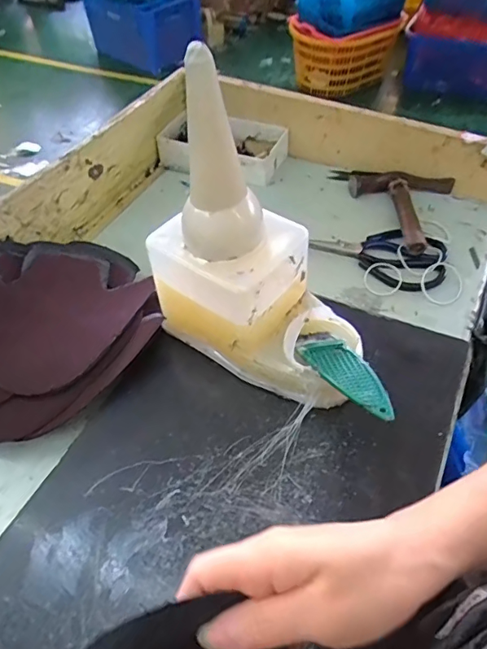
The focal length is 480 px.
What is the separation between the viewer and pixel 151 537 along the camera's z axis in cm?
37.6

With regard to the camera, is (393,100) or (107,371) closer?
(107,371)

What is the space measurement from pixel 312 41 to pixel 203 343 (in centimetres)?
224.6

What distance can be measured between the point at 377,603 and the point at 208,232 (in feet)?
0.936

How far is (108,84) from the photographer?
2.422m

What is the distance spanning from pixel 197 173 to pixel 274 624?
0.990 ft

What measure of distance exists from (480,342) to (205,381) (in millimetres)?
308

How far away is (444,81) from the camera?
2392 millimetres

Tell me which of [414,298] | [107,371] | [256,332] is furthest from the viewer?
[414,298]

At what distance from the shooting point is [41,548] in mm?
372

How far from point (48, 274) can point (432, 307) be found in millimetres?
436

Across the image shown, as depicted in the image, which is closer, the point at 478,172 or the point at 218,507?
the point at 218,507

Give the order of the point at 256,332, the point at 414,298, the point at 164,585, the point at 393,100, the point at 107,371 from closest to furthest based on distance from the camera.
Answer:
1. the point at 164,585
2. the point at 256,332
3. the point at 107,371
4. the point at 414,298
5. the point at 393,100

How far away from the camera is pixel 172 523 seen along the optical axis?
1.254ft

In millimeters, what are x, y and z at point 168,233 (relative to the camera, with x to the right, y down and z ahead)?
(-66, -81, 423)

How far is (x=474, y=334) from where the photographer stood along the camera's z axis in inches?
20.75

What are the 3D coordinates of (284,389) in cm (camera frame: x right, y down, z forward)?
(3.8, 6.1, 44.1)

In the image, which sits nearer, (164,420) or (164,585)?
(164,585)

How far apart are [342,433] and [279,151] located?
475 mm

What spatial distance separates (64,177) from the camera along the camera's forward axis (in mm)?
596

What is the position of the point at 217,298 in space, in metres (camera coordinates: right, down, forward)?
(-0.022, -0.022, 0.401)

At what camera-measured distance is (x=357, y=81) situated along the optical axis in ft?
8.006

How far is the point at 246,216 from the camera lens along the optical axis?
399 mm
